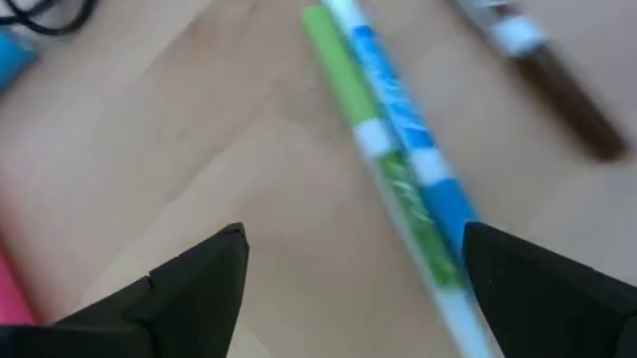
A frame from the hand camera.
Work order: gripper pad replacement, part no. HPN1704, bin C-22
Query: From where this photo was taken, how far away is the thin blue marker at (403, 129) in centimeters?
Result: approximately 13.1 centimeters
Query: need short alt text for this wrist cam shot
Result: A green and white stick and a blue and white stick lie side by side on a light brown surface, with black gripper fingers in front.
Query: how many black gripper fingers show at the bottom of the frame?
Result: two fingers
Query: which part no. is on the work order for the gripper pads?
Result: The part number is HPN1704.
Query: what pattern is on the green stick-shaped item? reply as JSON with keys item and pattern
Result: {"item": "green stick", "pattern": "green and white sections"}
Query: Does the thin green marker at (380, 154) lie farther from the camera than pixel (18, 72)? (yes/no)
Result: no
